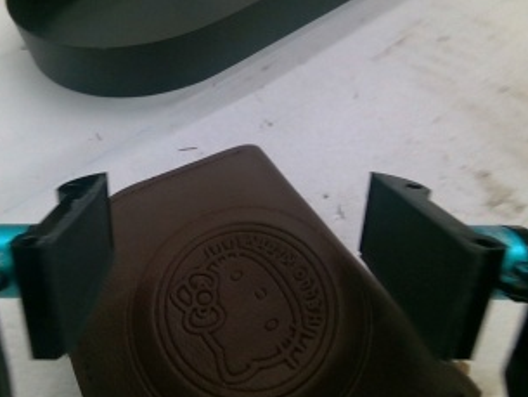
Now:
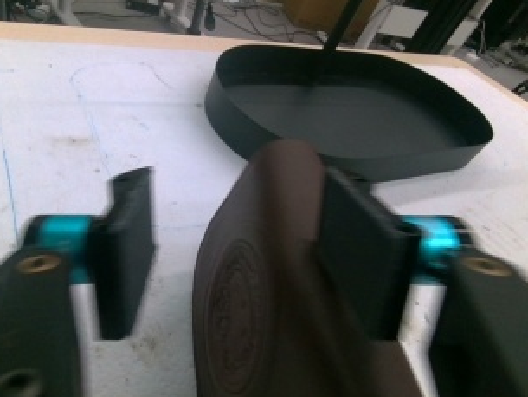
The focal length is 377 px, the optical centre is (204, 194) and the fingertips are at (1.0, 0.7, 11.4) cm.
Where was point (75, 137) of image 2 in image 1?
out of view
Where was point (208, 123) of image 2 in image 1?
[34, 66]
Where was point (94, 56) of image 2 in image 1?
out of view
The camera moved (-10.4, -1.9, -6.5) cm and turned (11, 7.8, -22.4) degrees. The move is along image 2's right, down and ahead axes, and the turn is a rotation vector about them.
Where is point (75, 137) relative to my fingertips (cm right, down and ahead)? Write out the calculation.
In image 1: out of view, so can't triangulate
Estimated depth ≈ 23.6 cm
Right of the camera = (x − centre x) × depth ÷ focal length = (75 − 204) × 23.6 ÷ 377 = -8.1 cm
Down from the camera = (y − centre y) × depth ÷ focal length = (137 − 194) × 23.6 ÷ 377 = -3.6 cm
Offset = (right, down, depth) − fingertips = (-8.1, -3.6, 23.6) − (1.0, 0.7, 11.4) = (-9.1, -4.3, 12.2) cm
Between the fingers? no
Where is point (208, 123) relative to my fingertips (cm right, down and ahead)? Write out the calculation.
In image 1: (34, 66)
Lens distortion: small
Without the rotation = (34, 66) rotated by (-11, -7.8, 22.4) degrees = (32, 72)
Shift in x = 32 − 208 = -176 px
Pixels from centre = 32 − 204 = -172 px
Depth = (focal length × move right − pixels from centre × move ahead) ÷ shift = (377 × (-10.4) − (-172) × (-6.5)) ÷ (-176) = (-3920.8 − 1118) ÷ (-176) = -5038.8 ÷ (-176) = 28.6 cm
Right of the camera = (x − centre x) × depth ÷ focal length = (208 − 204) × 28.6 ÷ 377 = 0.3 cm
Down from the camera = (y − centre y) × depth ÷ focal length = (123 − 194) × 28.6 ÷ 377 = -5.4 cm
Offset = (right, down, depth) − fingertips = (0.3, -5.4, 28.6) − (1.0, 0.7, 11.4) = (-0.7, -6.1, 17.2) cm
Between the fingers? no
